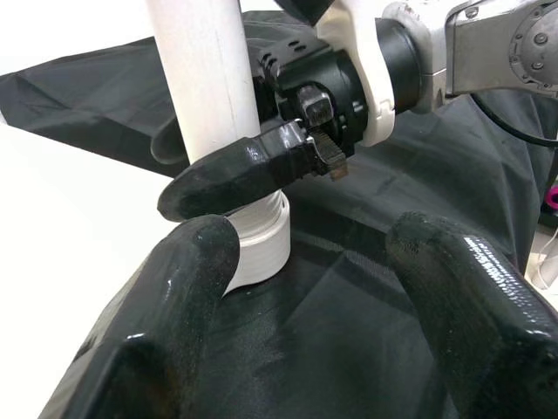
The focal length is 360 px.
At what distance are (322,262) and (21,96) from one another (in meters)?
0.370

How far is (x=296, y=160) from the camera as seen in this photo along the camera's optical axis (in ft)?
0.455

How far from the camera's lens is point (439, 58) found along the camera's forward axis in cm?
16.2

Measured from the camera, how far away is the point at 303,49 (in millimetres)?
148

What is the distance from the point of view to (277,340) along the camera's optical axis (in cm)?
17.0

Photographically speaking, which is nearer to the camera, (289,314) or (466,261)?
(466,261)

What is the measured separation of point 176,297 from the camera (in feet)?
0.210

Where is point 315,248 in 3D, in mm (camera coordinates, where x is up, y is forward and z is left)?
(-23, 215, -21)

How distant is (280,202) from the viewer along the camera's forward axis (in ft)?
0.593

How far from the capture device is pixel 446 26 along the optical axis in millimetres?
158

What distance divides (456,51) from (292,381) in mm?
166

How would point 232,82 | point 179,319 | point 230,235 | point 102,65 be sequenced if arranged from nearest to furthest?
point 179,319 → point 230,235 → point 232,82 → point 102,65

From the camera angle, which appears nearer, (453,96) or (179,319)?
(179,319)

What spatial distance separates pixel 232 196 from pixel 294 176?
0.027 metres

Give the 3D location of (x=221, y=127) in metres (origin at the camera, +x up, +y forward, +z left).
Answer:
(0.033, 0.142, 0.023)

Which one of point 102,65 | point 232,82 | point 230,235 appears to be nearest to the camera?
point 230,235

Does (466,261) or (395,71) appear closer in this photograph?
(466,261)

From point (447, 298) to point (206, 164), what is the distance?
0.311ft

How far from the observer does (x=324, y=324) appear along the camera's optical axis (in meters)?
0.175

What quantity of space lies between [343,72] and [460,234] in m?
0.093

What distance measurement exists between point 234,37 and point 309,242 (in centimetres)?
12.5

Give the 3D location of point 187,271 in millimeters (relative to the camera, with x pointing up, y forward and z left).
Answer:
(-12, 70, 18)

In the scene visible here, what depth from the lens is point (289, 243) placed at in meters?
0.196
